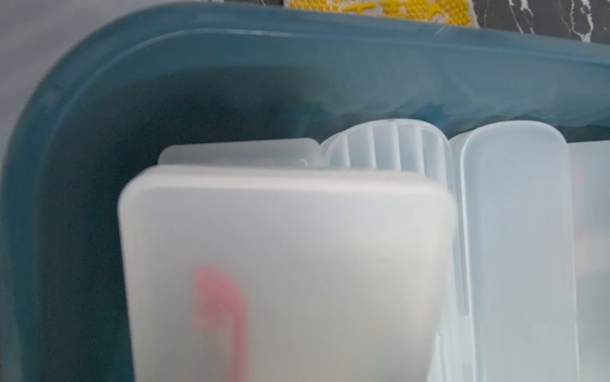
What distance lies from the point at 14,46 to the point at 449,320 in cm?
23.3

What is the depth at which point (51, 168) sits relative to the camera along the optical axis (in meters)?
0.067

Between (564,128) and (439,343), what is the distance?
0.462 ft

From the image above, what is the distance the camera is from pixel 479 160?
0.548 ft

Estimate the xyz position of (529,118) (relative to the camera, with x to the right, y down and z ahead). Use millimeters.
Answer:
(119, -35, 175)

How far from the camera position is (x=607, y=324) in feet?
0.640

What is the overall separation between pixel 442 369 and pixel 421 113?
120mm

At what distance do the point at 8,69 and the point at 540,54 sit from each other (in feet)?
0.695

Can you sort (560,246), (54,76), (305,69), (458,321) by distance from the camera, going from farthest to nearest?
(560,246)
(458,321)
(305,69)
(54,76)

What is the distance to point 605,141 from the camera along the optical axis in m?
0.202

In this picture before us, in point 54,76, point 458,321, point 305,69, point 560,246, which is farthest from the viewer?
point 560,246

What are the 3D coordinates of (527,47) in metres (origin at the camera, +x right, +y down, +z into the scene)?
(0.082, -0.049, 0.123)

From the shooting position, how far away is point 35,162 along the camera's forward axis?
63 mm

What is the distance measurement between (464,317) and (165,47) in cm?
17.6

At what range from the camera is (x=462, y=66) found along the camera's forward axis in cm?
12.2

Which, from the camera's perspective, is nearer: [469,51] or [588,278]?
[469,51]

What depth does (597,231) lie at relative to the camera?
0.642ft

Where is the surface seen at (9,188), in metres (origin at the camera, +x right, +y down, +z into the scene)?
(-0.066, -0.001, 0.061)

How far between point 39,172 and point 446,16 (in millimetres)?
227

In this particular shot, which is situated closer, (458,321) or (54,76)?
(54,76)

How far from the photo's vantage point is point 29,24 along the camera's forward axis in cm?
12.2

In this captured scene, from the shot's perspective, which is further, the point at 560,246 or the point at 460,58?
the point at 560,246

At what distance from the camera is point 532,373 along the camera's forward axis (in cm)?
17.4
